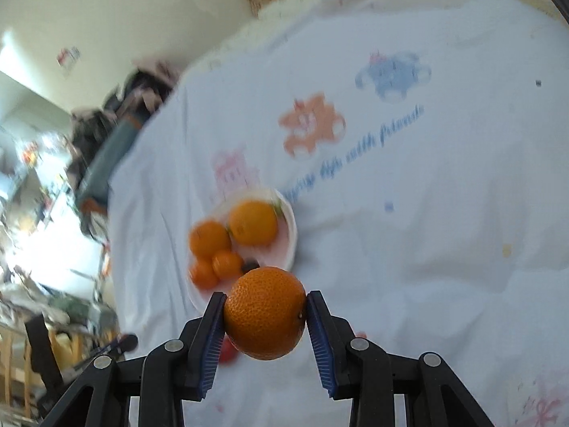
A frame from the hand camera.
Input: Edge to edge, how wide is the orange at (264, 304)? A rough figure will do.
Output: I'd say 3 centimeters.
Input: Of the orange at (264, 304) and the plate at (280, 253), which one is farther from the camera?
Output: Looks like the plate.
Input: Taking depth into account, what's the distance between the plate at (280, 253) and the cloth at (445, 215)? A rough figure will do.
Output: Estimated: 20 centimeters.
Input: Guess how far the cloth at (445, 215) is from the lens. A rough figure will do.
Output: Maybe 19 centimeters.
